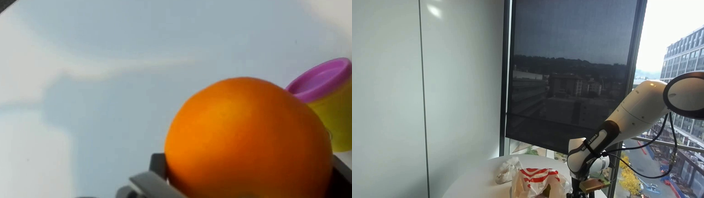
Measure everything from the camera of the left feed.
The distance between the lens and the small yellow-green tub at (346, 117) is 9 in.
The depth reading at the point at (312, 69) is 10 in.
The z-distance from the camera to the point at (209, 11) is 11 in.
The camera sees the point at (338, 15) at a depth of 11 in.
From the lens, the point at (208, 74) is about 11 in away.
